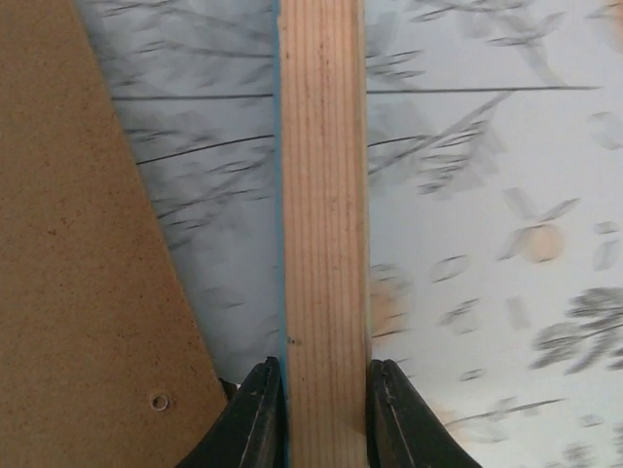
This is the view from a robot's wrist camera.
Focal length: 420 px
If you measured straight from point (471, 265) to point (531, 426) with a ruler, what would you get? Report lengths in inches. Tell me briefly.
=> The segment joining point (471, 265) and point (531, 426) has a length of 1.8 in.
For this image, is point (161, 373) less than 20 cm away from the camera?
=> yes
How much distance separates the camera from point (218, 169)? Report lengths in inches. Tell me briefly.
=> Point (218, 169) lies at roughly 3.7 in from the camera.
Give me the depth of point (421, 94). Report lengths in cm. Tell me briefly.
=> The camera sees point (421, 94) at a depth of 9.9 cm.
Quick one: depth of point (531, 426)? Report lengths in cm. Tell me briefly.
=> From the viewpoint of this photo, point (531, 426) is 10.6 cm away.
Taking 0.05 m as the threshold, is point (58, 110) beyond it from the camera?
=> yes
